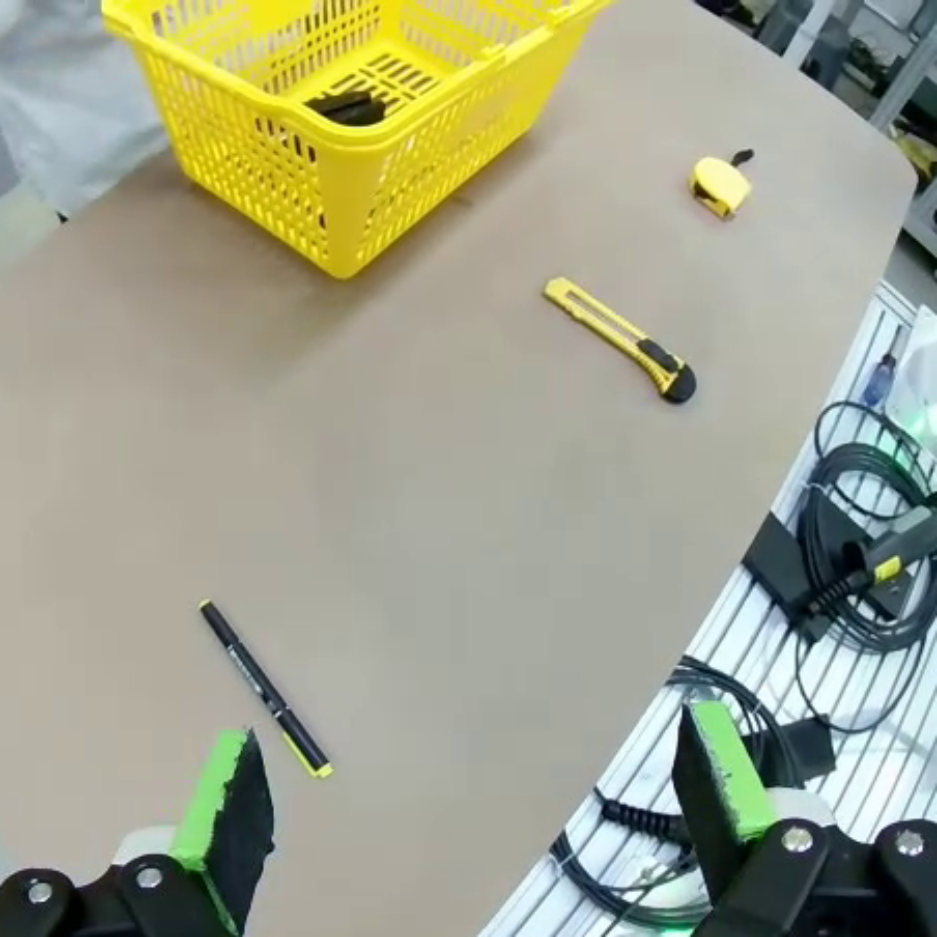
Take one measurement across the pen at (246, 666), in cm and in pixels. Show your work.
True size: about 13.5 cm
Opposite edges: (200, 603), (326, 775)
Apparent size = sqrt((326 - 200)^2 + (775 - 603)^2) = 213 px
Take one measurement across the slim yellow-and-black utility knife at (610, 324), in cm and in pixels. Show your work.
True size: about 14.4 cm
Opposite edges: (557, 278), (692, 395)
Apparent size = sqrt((692 - 557)^2 + (395 - 278)^2) = 179 px
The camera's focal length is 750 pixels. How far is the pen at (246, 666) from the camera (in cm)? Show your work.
Distance = focal length * true size / apparent size = 750 * 13.5 / 213 = 47.5 cm
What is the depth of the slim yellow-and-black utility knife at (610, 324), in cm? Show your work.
Distance = focal length * true size / apparent size = 750 * 14.4 / 179 = 60.3 cm
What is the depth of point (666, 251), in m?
0.62
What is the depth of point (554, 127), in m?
0.66
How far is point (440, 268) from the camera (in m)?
0.58
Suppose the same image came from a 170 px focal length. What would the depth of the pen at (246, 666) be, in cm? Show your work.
Distance = focal length * true size / apparent size = 170 * 13.5 / 213 = 10.8 cm
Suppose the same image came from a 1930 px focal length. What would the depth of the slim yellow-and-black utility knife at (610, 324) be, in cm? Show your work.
Distance = focal length * true size / apparent size = 1930 * 14.4 / 179 = 155.3 cm
